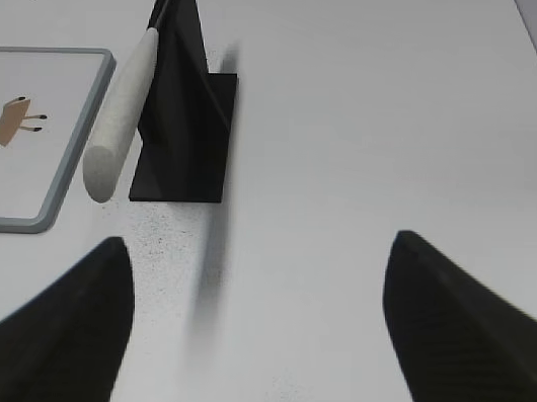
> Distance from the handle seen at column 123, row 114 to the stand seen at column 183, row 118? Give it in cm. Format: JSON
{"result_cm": 12}
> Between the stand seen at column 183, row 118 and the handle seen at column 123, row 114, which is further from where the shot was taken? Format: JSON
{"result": "stand"}
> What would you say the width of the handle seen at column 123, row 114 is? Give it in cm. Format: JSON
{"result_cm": 2}
